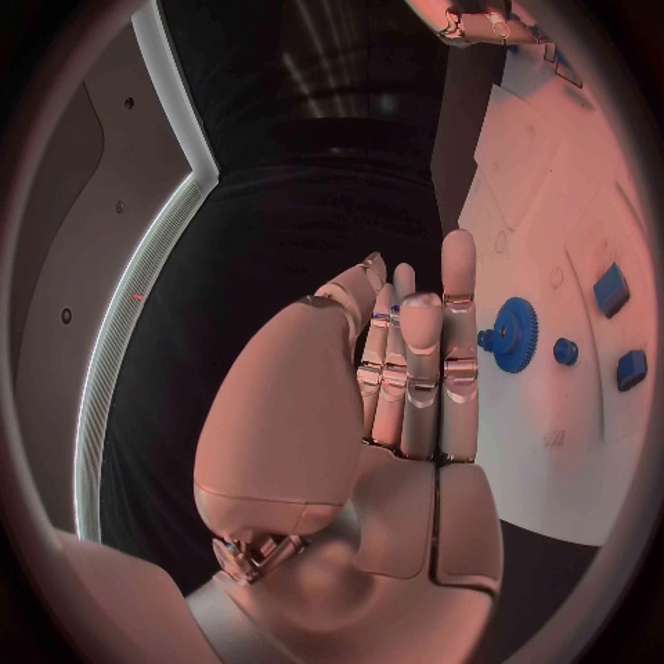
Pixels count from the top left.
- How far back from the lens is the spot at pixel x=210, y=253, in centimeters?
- 95.4 centimeters
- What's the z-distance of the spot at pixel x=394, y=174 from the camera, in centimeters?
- 96.0 centimeters
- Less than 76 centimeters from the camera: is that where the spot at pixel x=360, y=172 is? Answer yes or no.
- no
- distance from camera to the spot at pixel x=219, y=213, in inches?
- 43.1 inches
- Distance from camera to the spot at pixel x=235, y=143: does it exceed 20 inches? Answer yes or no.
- yes
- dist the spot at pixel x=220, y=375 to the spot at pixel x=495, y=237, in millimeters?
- 891 millimeters
